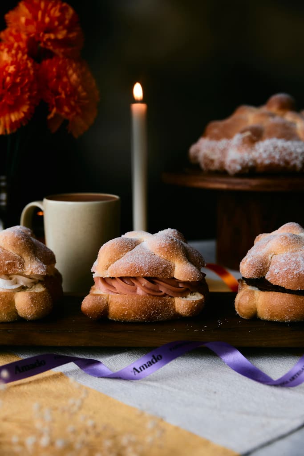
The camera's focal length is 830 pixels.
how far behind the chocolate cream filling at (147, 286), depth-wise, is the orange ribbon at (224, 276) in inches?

around 6.9 in

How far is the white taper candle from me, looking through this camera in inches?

around 32.6 in

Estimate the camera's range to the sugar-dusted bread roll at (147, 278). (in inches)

around 28.2 in

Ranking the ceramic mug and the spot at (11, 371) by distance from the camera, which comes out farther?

the ceramic mug

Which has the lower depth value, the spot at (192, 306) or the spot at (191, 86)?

the spot at (192, 306)

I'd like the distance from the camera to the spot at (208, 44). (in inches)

around 47.0 in

